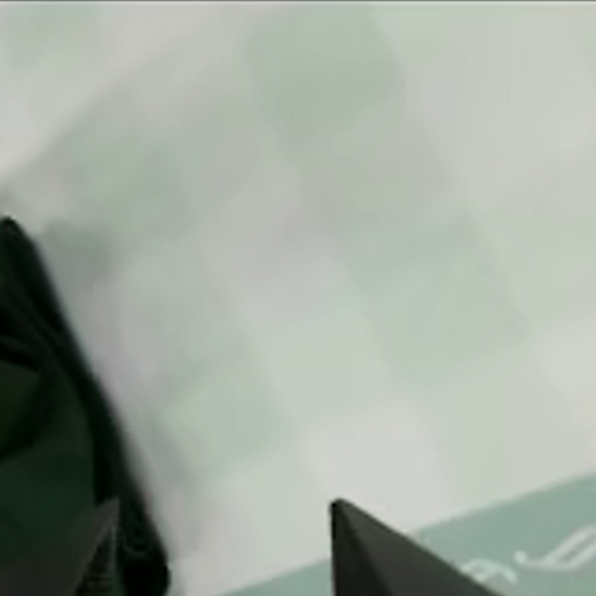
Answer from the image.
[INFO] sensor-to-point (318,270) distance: 11 inches
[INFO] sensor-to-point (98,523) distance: 7 inches
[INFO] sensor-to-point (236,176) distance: 11 inches
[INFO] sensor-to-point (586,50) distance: 9 inches
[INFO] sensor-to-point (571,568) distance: 10 inches
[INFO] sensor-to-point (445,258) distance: 10 inches
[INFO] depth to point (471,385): 10 inches
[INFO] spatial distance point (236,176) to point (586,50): 4 inches
